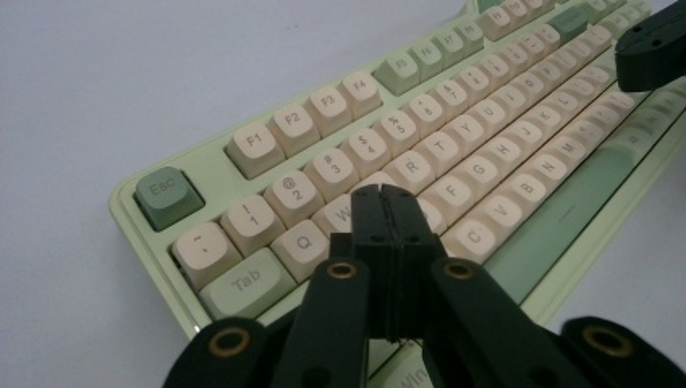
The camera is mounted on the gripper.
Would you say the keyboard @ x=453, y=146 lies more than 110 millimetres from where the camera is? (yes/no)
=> Yes.
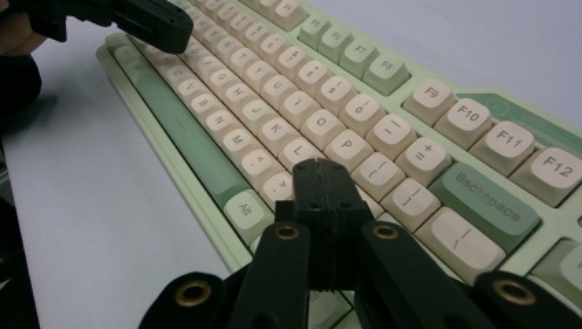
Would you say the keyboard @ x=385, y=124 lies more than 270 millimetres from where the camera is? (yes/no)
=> No.
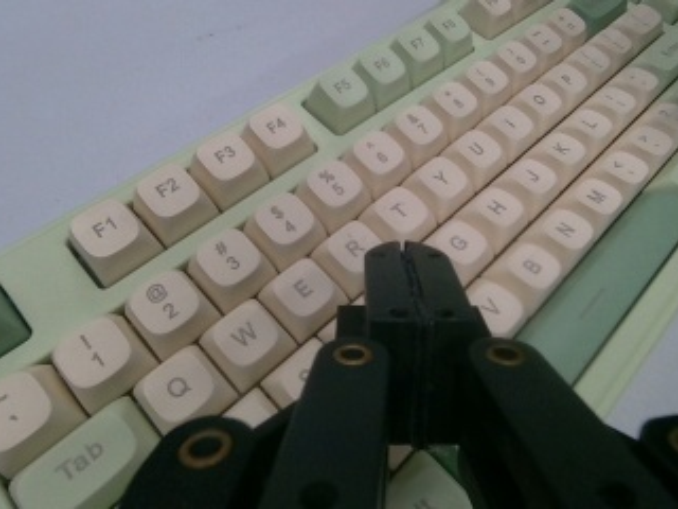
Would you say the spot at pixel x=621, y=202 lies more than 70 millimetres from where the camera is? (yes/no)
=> Yes.
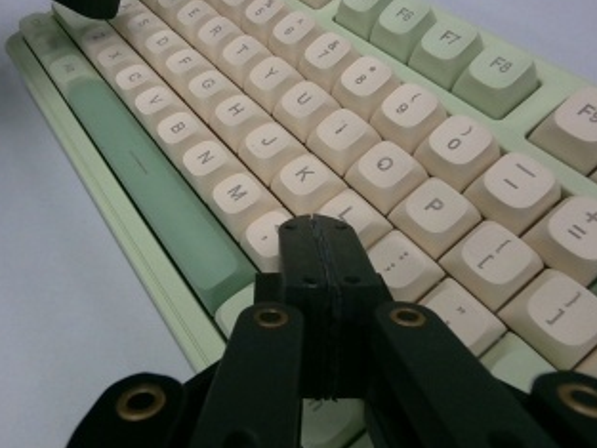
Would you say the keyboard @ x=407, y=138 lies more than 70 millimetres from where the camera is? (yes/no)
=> Yes.
